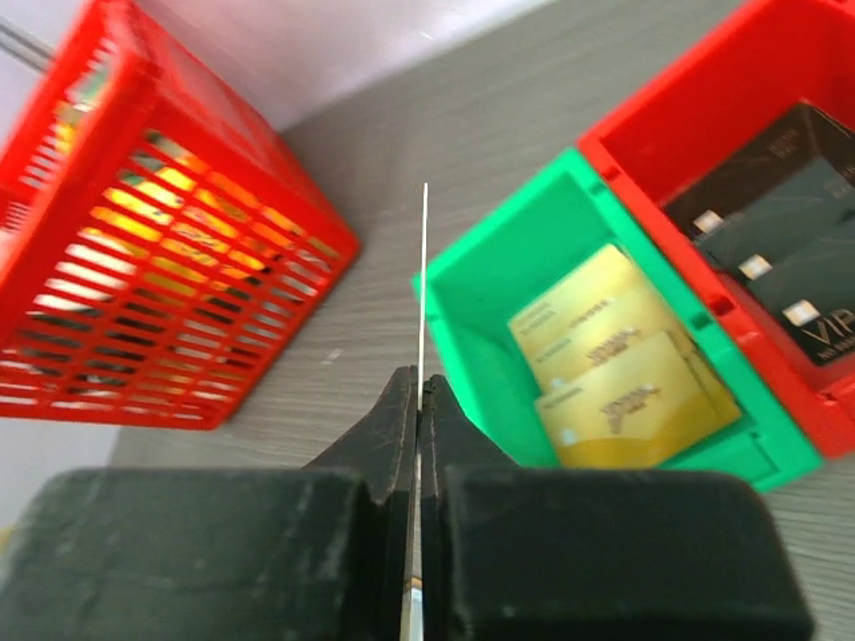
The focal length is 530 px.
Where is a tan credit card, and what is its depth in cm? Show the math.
Pixel: (639, 407)
Endpoints: (557, 454), (695, 377)
Span in the image = √((695 - 557)² + (454 - 377)²) = 158 px
Real span ≈ 8.4 cm
Distance = focal length × real span / span in the image = 530 × 8.4 / 158 = 28.2 cm
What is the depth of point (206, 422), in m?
0.52
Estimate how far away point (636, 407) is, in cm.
27.6
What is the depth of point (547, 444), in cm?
29.4
